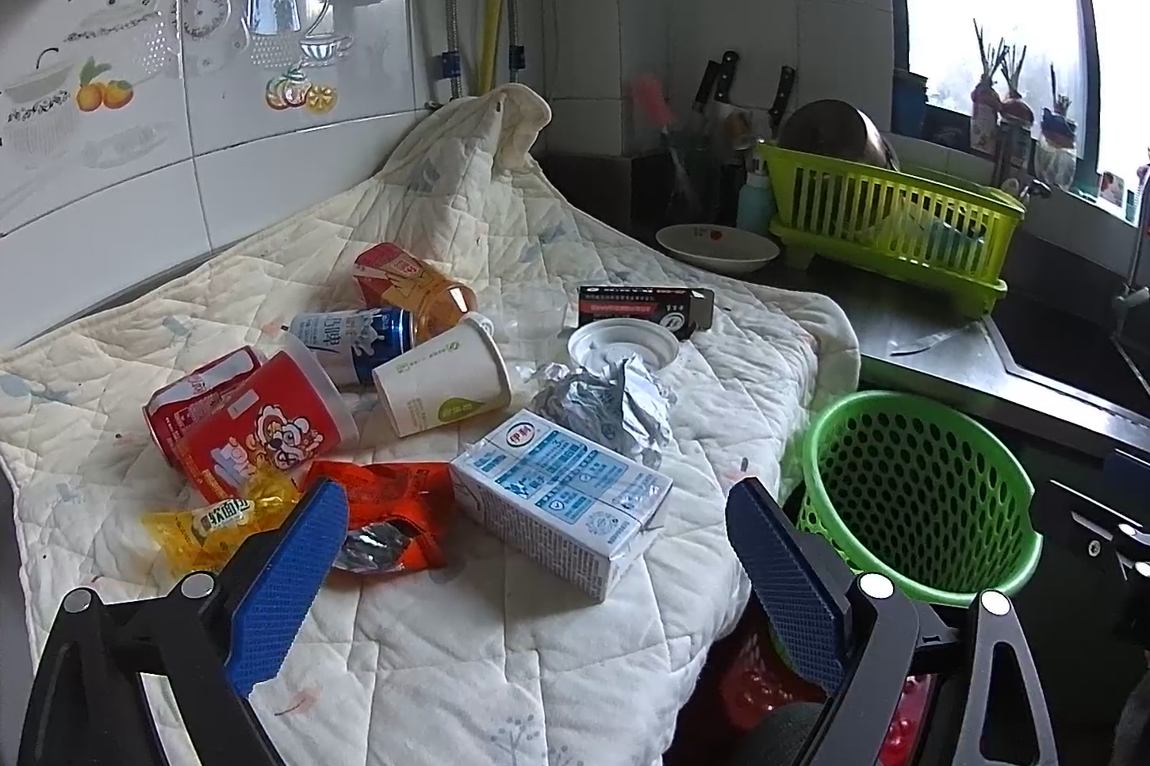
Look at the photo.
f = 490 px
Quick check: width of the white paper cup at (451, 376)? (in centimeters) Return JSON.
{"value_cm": 6.0}

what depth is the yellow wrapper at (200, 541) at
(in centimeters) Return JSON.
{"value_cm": 19.7}

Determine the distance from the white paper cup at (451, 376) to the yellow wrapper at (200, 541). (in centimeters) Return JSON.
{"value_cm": 19.6}

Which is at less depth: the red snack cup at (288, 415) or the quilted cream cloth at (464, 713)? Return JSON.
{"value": "quilted cream cloth"}

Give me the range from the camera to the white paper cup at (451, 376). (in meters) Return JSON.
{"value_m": 0.329}

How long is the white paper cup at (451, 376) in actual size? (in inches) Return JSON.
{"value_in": 3.4}

